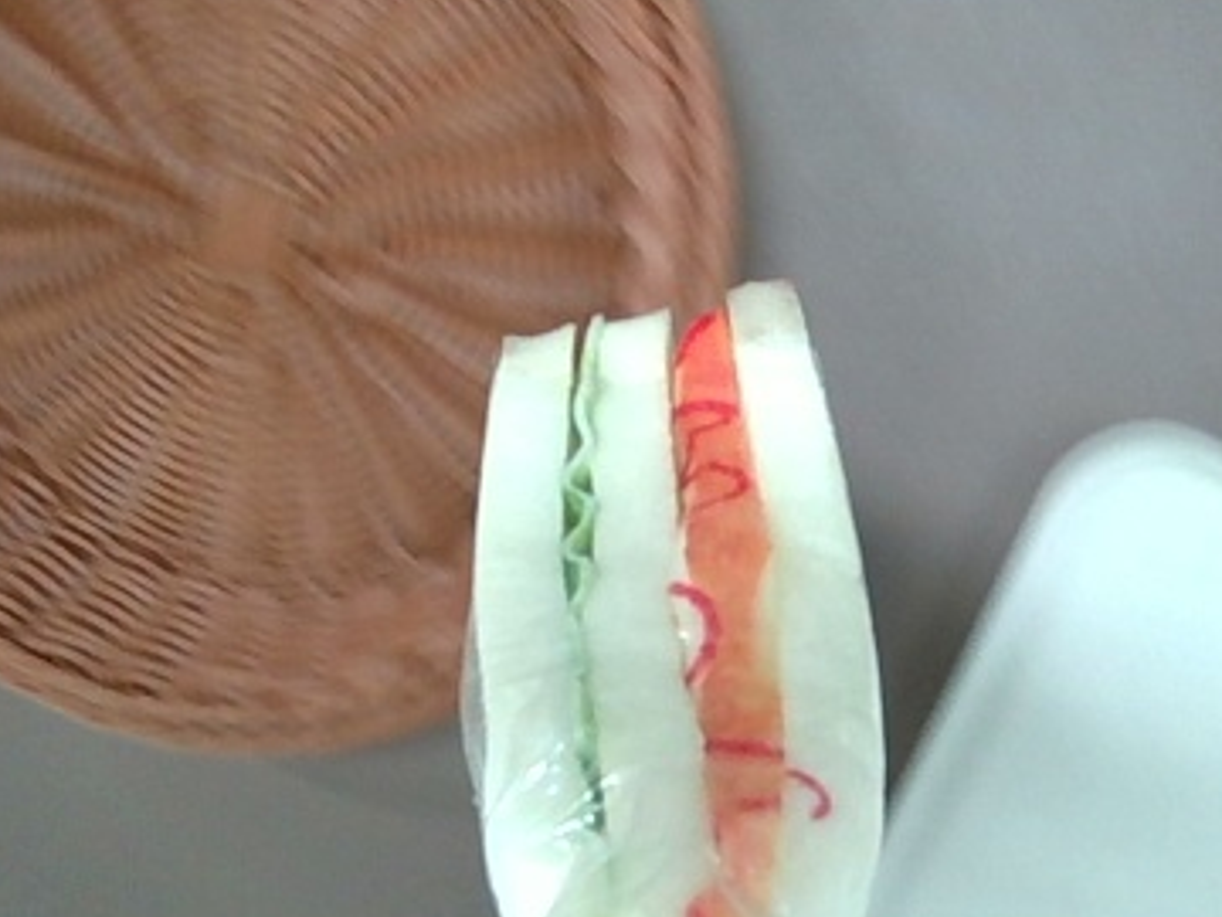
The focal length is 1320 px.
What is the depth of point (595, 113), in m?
0.365
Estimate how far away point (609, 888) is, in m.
0.139
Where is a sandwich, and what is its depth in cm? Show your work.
Location: (670, 670)
Opposite edges: (491, 874), (879, 833)
Size in the image = √((879 − 491)² + (874 − 833)²) = 390 px
Actual size ≈ 4.3 cm
Distance = focal length × actual size ÷ size in the image = 1320 × 4.3 ÷ 390 = 14.6 cm
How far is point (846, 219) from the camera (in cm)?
38.0
